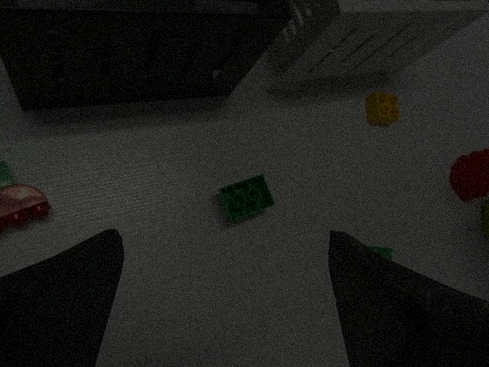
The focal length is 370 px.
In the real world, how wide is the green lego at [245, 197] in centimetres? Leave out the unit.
3.3
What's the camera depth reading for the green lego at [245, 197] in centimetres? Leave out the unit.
34.3
